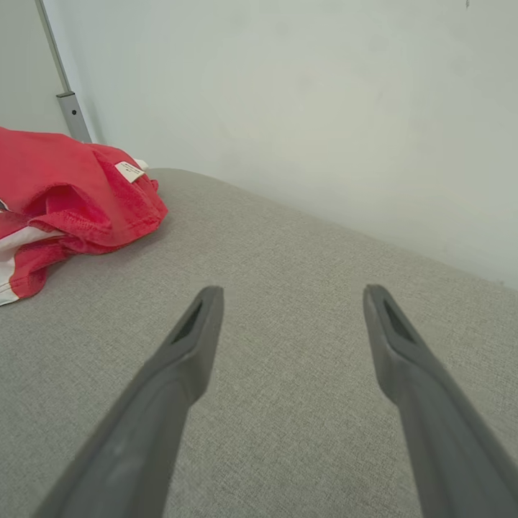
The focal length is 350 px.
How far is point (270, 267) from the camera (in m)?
0.351
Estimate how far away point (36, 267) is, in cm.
32.3
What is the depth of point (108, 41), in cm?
72.2
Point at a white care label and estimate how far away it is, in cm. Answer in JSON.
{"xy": [130, 171], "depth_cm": 37.3}
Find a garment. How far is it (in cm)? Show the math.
Pixel: (70, 193)
Opposite edges: (10, 130), (75, 253)
Span in the image = √((75 - 10)² + (253 - 130)²) = 139 px
Physical span ≈ 12.6 cm
Depth = focal length · physical span / span in the image = 350 · 12.6 / 139 = 31.7 cm
